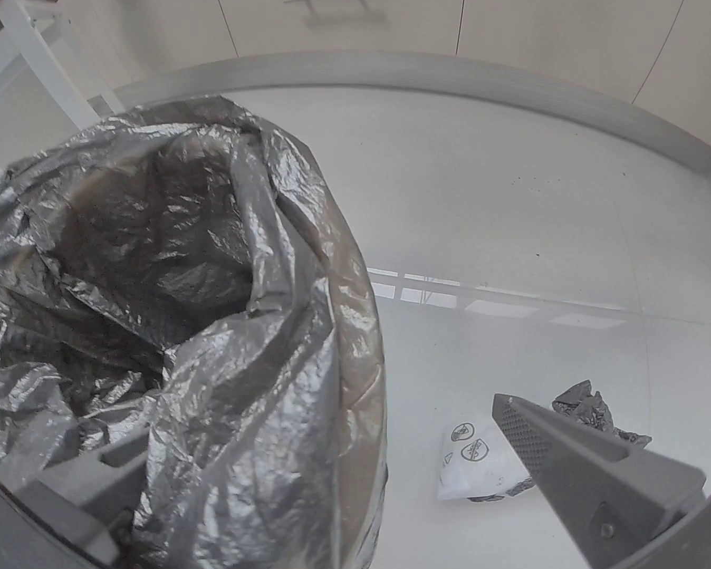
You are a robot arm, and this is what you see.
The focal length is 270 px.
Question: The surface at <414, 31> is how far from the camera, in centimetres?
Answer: ~35.6 centimetres

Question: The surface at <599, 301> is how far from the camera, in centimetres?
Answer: ~30.5 centimetres

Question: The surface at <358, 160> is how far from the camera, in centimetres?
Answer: ~43.5 centimetres

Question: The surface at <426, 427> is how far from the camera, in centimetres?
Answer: ~28.0 centimetres

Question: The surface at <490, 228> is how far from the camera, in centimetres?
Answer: ~36.4 centimetres

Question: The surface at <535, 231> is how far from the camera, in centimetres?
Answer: ~35.5 centimetres

